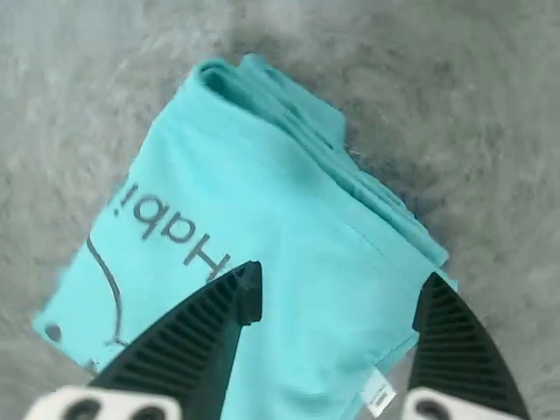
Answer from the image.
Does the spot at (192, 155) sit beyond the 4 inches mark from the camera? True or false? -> True.
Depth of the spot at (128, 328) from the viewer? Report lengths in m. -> 0.205 metres.
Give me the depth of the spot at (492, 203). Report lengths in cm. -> 18.0 centimetres.
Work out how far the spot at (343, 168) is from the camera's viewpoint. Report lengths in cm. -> 16.9 centimetres.
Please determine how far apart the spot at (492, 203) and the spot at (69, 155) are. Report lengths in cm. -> 19.9 centimetres.
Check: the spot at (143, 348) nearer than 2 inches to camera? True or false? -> False.
